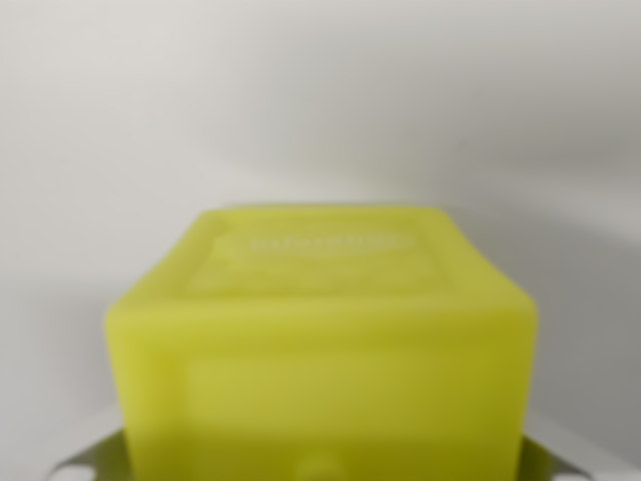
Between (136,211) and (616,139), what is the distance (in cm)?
11.2

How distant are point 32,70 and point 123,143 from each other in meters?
0.024

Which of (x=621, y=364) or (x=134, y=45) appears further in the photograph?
(x=621, y=364)

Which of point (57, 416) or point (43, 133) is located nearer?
point (43, 133)

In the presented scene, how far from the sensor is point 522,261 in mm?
125

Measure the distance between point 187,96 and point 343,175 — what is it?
39 mm

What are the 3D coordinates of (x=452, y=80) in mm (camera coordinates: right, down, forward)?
(27, -36, 113)

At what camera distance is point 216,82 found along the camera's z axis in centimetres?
11.2

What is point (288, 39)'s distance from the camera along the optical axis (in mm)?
110

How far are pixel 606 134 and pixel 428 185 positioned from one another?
0.042 m

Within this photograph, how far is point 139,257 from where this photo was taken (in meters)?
0.124

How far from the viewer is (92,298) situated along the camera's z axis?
12.7 centimetres

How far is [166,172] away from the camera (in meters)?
0.118

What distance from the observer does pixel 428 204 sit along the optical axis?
12.1 cm

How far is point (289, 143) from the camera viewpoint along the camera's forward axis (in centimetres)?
11.6

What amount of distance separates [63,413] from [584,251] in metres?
0.140

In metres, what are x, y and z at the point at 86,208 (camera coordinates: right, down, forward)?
(-0.057, -0.008, 0.120)

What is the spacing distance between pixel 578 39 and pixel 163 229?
10.3cm

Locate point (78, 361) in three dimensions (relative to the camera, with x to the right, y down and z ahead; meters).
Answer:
(-0.064, 0.031, 0.132)

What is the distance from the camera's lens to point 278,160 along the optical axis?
11.7 cm
